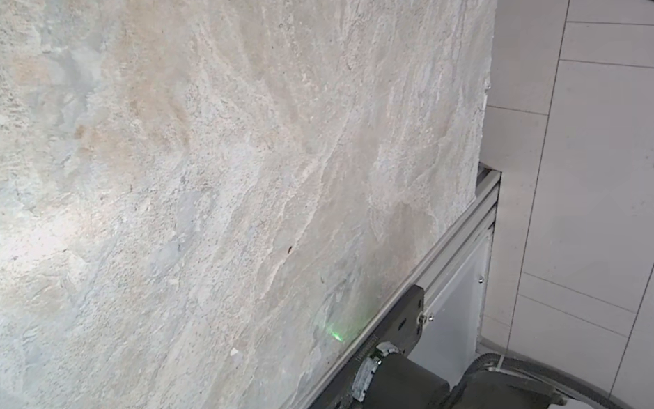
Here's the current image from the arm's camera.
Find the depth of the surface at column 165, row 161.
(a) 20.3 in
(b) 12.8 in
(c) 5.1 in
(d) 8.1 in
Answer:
(d) 8.1 in
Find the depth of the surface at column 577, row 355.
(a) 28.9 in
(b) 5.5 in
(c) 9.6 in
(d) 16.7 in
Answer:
(a) 28.9 in
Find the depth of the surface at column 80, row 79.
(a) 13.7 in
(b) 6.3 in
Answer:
(b) 6.3 in
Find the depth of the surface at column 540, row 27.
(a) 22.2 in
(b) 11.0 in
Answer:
(a) 22.2 in
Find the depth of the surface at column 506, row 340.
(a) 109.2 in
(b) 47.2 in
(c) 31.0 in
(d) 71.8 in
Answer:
(c) 31.0 in
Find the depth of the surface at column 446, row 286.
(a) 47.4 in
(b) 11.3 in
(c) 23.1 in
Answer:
(c) 23.1 in
